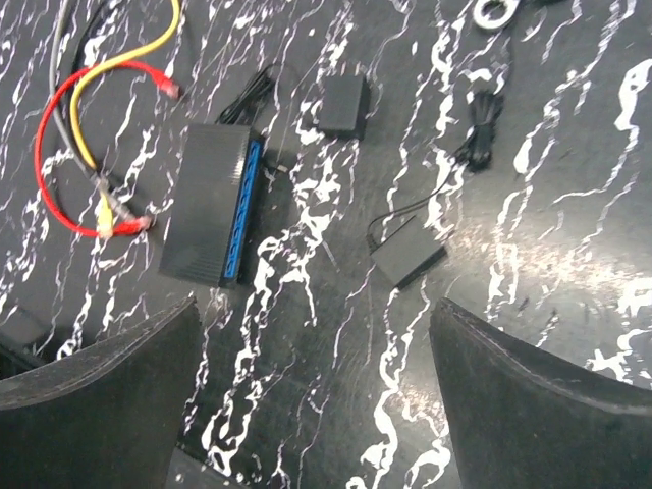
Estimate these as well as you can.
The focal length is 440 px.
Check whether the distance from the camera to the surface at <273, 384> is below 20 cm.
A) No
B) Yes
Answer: A)
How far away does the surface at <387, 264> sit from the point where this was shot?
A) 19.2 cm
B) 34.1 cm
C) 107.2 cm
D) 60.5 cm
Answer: B)
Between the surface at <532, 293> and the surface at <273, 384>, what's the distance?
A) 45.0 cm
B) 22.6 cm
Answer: B)
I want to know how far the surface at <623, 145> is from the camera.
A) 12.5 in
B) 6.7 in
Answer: A)
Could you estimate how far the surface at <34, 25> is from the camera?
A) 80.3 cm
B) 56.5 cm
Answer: B)
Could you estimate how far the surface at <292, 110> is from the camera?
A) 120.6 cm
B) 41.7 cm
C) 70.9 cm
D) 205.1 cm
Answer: B)
